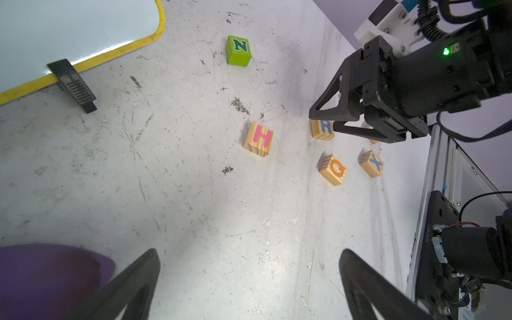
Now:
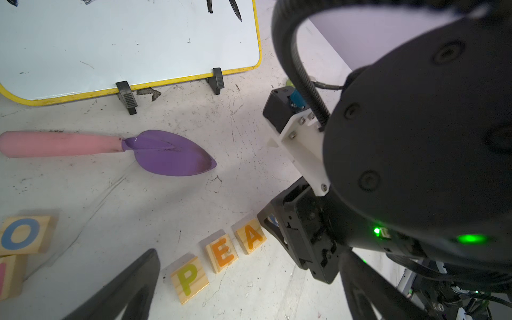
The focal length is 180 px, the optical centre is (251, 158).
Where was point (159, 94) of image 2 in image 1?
out of view
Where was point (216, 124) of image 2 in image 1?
[99, 177]
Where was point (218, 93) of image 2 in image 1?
[89, 107]
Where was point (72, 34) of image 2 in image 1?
out of view
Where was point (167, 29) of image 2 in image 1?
out of view
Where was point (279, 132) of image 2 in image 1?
moved
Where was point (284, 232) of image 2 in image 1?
moved
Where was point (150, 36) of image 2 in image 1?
out of view
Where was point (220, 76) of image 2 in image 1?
[72, 77]
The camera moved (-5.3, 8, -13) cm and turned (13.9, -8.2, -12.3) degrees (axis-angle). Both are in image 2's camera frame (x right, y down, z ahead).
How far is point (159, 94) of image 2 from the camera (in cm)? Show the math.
Match in image 1: out of view, so can't triangulate
Estimated depth ≈ 28.2 cm
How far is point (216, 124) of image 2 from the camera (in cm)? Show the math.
Match in image 1: (99, 177)
Lens distortion: small
With the camera's turn undone = (99, 177) rotated by (-13.9, 8.2, 12.3) degrees = (130, 190)
Parallax in x = 130 − 216 = -86 px
Pixels from centre = 130 − 251 = -121 px
Depth = (focal length × move right − pixels from centre × move ahead) ÷ parallax = (180 × (-5.3) − (-121) × (-13)) ÷ (-86) = (-954 − 1573) ÷ (-86) = -2527 ÷ (-86) = 29.4 cm
